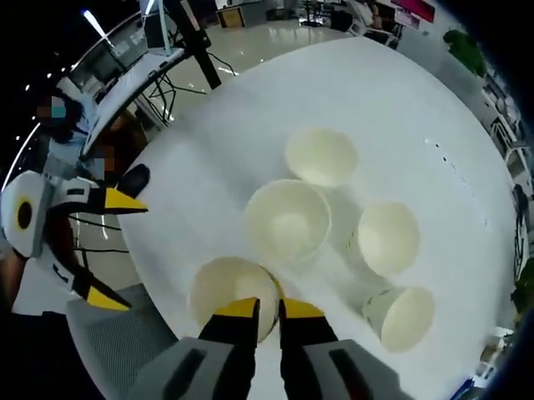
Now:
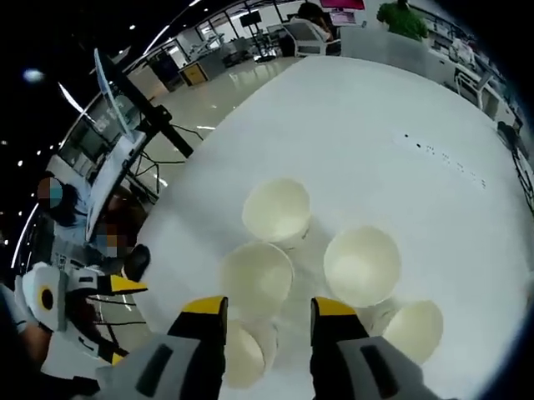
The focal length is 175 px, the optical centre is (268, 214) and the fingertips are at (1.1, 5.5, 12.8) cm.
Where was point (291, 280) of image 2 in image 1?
[327, 230]
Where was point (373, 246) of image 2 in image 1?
[398, 223]
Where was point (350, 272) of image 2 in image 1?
[373, 239]
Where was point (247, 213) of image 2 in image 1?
[290, 152]
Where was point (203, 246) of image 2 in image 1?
[212, 181]
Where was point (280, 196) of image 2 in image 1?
[329, 146]
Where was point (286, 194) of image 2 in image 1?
[335, 146]
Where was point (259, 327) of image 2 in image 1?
[282, 273]
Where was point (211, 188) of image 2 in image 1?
[237, 122]
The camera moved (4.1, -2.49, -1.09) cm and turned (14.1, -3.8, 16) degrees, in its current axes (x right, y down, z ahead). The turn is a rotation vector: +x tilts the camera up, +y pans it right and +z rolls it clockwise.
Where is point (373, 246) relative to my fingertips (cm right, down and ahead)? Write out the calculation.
In image 1: (398, 223)
Lens distortion: too large to triangulate
Depth ≈ 13.4 cm
Right of the camera ≈ 9.4 cm
Down from the camera ≈ 2.8 cm
From the fingertips = (right, down, depth) - fingertips = (9.4, 2.8, 13.4) - (1.1, 5.5, 12.8) = (8.3, -2.7, 0.6) cm
Between the fingers? no
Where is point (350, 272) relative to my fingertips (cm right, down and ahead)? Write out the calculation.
In image 1: (373, 239)
Lens distortion: too large to triangulate
Depth ≈ 13.4 cm
Right of the camera ≈ 7.1 cm
Down from the camera ≈ 5.0 cm
From the fingertips = (right, down, depth) - fingertips = (7.1, 5.0, 13.4) - (1.1, 5.5, 12.8) = (6.0, -0.5, 0.6) cm
Between the fingers? no
